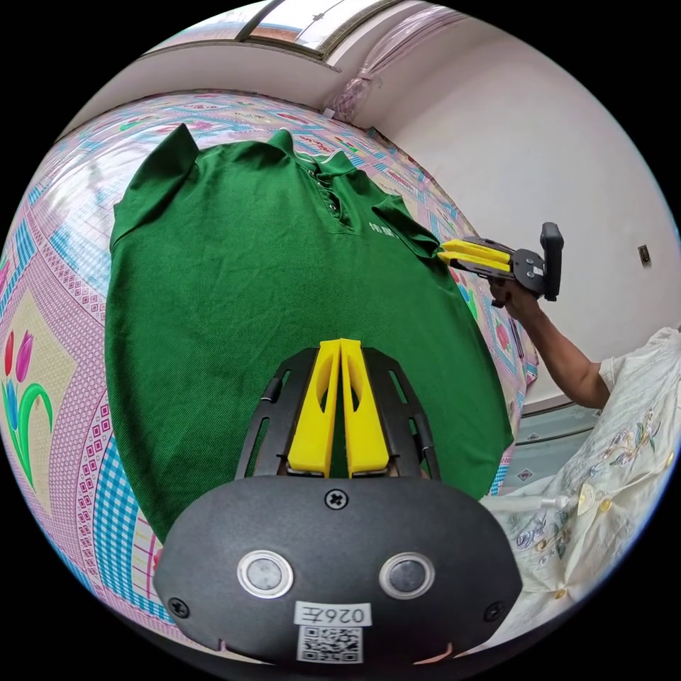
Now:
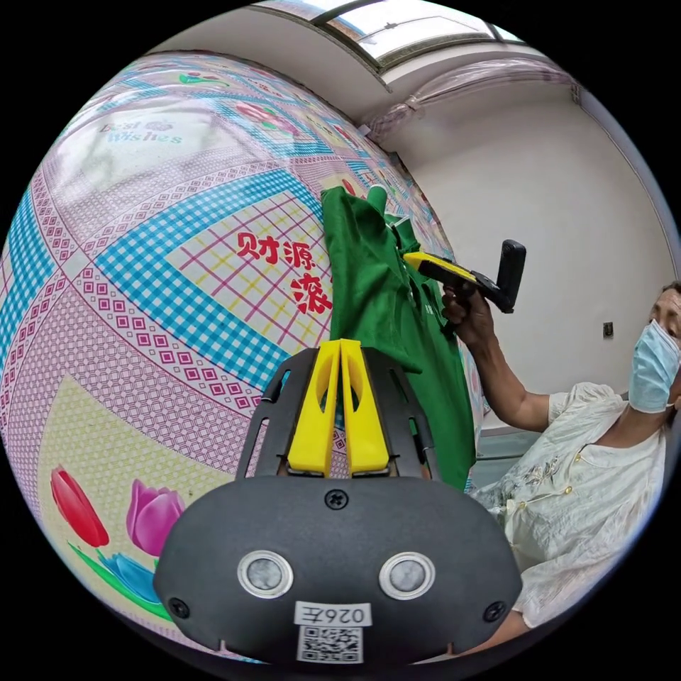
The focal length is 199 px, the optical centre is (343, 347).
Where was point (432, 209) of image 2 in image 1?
[422, 168]
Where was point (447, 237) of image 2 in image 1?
[445, 191]
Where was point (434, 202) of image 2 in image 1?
[423, 161]
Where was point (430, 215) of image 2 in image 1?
[421, 174]
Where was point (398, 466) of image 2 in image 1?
on the gripper
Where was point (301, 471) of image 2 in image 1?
on the gripper
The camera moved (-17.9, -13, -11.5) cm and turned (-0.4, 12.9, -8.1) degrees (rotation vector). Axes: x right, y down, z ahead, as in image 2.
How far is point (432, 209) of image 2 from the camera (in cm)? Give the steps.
Match in image 1: (422, 168)
Lens distortion: too large to triangulate
Estimated depth ≈ 117.8 cm
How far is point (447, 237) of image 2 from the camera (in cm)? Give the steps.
Match in image 1: (445, 191)
Lens distortion: too large to triangulate
Estimated depth ≈ 119.6 cm
